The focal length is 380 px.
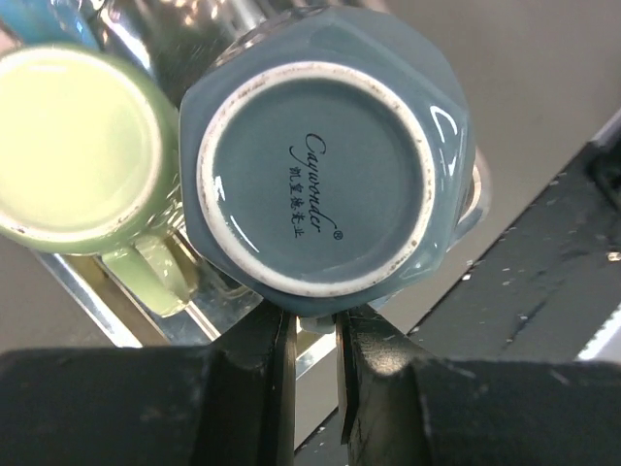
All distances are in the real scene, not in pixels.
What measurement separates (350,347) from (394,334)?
12 millimetres

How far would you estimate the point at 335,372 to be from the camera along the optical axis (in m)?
0.258

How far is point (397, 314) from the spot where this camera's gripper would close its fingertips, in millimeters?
136

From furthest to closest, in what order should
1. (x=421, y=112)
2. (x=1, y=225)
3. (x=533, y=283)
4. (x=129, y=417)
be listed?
(x=533, y=283) → (x=1, y=225) → (x=421, y=112) → (x=129, y=417)

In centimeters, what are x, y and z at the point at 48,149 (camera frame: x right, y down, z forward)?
(-9.9, -3.1, 13.8)

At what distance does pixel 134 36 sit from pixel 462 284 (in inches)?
10.64

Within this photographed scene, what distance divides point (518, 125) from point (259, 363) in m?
0.292

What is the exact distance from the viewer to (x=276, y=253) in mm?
78

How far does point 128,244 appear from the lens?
15.2cm

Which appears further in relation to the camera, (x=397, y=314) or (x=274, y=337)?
(x=397, y=314)

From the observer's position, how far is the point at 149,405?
0.031 metres

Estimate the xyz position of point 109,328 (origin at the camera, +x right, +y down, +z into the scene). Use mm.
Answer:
(-121, 56, 220)

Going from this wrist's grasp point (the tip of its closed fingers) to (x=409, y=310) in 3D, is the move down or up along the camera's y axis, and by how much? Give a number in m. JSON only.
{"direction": "down", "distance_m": 0.035}

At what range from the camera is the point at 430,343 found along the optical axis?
27.2 centimetres

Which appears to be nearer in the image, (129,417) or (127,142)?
(129,417)

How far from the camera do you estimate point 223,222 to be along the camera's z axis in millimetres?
76

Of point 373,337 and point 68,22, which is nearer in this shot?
point 373,337

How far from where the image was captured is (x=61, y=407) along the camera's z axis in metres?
0.031

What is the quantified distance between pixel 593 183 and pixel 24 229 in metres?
0.364

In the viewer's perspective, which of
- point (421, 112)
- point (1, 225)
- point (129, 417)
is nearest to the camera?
point (129, 417)

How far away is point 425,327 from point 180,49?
0.802ft

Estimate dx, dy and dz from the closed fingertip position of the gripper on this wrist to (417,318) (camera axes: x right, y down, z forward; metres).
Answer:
(0.072, 0.042, 0.121)

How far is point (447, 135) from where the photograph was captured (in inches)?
2.71

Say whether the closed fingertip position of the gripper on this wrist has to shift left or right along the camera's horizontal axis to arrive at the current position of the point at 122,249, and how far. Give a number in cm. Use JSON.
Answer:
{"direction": "left", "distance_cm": 7.9}

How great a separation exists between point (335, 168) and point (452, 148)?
0.072ft

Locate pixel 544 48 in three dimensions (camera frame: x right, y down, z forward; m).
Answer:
(0.174, -0.141, 0.285)

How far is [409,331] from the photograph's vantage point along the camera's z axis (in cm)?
27.0
